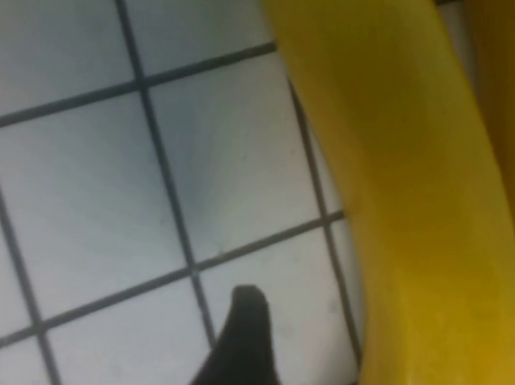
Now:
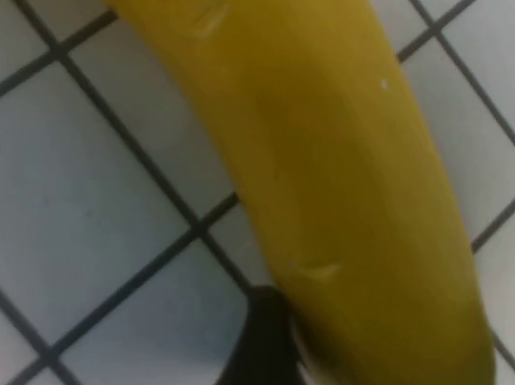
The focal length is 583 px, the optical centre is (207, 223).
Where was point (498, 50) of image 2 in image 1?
out of view
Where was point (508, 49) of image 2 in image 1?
out of view
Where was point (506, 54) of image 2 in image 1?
out of view
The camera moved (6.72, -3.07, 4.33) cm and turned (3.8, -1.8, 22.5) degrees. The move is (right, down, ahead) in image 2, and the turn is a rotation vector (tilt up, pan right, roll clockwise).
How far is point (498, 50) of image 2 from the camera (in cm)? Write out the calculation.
In image 1: out of view, so can't triangulate
Depth ~ 15.9 cm
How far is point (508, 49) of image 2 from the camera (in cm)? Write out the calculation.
In image 1: out of view, so can't triangulate
Depth ~ 16.0 cm
